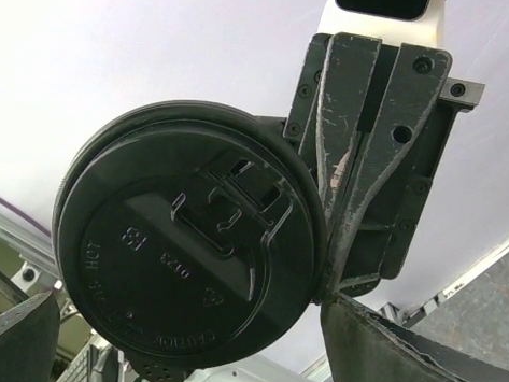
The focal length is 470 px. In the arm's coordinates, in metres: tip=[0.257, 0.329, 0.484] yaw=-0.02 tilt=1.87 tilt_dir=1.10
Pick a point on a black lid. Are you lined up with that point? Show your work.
Black lid: pixel (187, 217)
Spot straight below the gripper: (188, 301)
Error right in the image ≈ 0.022 m
Error up in the image ≈ 0.001 m
Image right, in the arm's axes = (cos(yaw), sin(yaw)) = (cos(-0.02), sin(-0.02)) = (1.000, -0.020)
Image up, in the arm's axes = (-sin(yaw), cos(yaw)) = (0.020, 1.000)
Move = error right * image right + error up * image up = 0.022 * (1.000, -0.020) + 0.001 * (0.020, 1.000) = (0.022, 0.001) m
Target = tip + move = (0.257, 0.329) + (0.022, 0.001) = (0.279, 0.330) m
Distance to move = sqrt(0.022^2 + 0.001^2) = 0.022 m
Lined up (within 0.02 m)? 0.022 >= 0.02, so no
